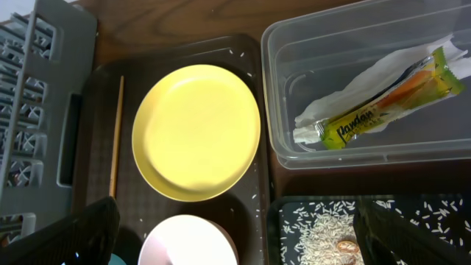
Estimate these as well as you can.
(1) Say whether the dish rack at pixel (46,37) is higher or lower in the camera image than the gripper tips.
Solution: higher
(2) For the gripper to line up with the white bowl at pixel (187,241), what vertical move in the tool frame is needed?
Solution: 18.6 cm down
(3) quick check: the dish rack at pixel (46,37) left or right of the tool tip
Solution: left
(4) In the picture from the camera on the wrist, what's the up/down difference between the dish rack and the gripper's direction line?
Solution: 5.1 cm up
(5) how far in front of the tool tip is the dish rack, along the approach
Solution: 31.4 cm
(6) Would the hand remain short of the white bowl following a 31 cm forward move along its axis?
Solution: no
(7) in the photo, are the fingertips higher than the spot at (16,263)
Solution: yes
